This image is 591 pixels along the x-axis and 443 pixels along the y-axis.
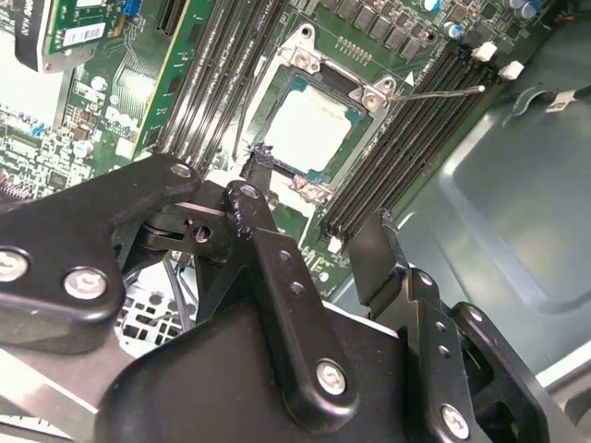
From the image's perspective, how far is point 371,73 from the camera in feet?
0.691

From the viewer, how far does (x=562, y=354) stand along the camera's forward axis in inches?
4.82

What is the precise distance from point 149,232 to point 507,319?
0.148 m

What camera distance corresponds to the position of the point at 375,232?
5.67 inches

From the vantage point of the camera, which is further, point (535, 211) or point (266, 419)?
point (535, 211)

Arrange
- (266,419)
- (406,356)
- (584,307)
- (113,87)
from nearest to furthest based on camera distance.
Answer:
1. (266,419)
2. (406,356)
3. (584,307)
4. (113,87)

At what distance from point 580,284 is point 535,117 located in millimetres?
100

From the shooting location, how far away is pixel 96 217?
0.073 meters

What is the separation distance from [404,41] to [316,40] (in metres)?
0.048

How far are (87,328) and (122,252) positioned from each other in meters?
0.032

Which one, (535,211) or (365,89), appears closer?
(535,211)

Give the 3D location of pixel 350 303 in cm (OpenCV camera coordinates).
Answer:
(4.3, 6.4, 28.1)

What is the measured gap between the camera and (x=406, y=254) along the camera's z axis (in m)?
0.242

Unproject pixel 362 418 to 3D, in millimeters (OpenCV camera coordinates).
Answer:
(12, 36, 66)

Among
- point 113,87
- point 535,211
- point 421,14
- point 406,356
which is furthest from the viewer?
point 113,87

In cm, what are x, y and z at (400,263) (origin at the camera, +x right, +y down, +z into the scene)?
(3.6, 1.5, 12.3)

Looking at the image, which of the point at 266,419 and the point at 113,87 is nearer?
the point at 266,419

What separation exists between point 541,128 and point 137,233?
0.199m

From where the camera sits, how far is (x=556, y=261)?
149 mm

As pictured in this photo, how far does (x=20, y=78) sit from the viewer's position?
203mm

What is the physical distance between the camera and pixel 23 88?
206 millimetres

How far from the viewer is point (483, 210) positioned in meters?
0.198

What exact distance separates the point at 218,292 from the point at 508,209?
0.156m
